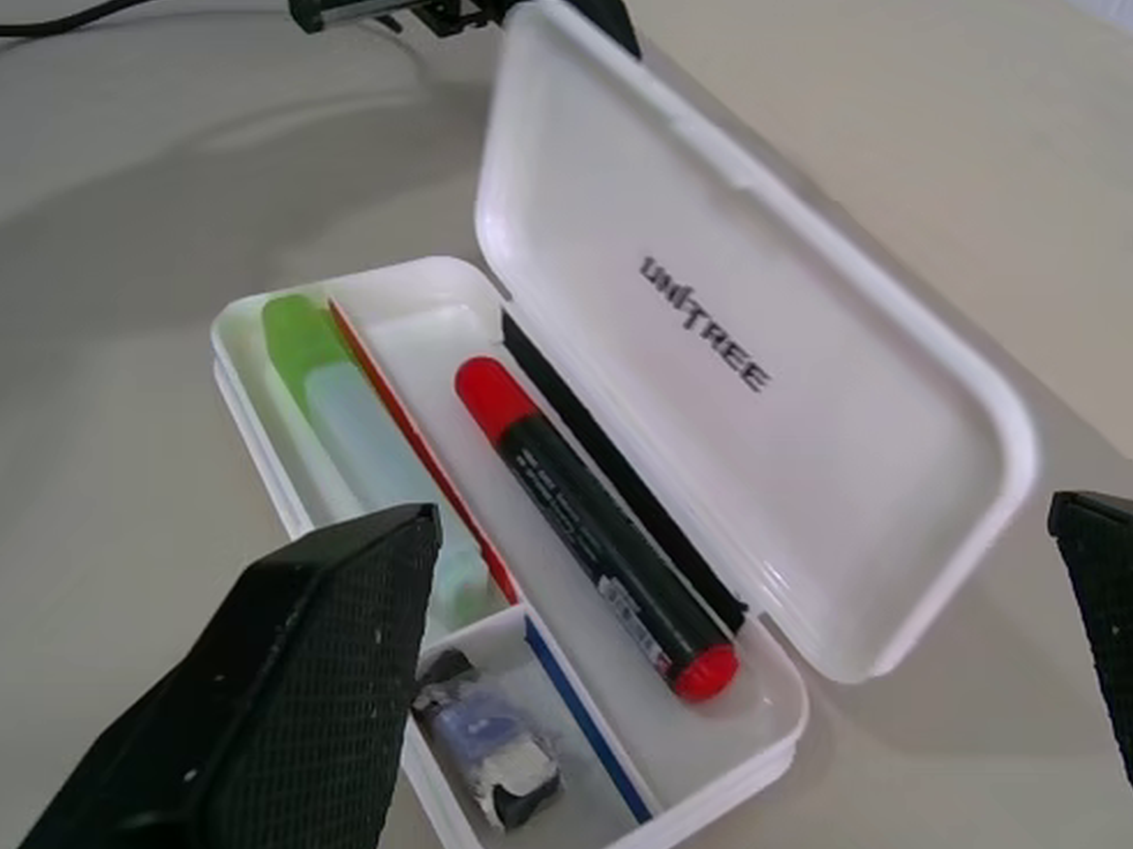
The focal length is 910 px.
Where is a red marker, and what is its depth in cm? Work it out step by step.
Location: (647, 596)
Endpoints: (568, 546), (617, 507)
Apparent span = sqrt((617 - 568)^2 + (546 - 507)^2) = 63 px
True span: about 1.6 cm
Depth = focal length * true span / apparent span = 910 * 1.6 / 63 = 23.1 cm
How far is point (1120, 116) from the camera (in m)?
0.517
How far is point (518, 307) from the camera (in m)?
0.274
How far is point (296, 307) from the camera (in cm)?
25.1
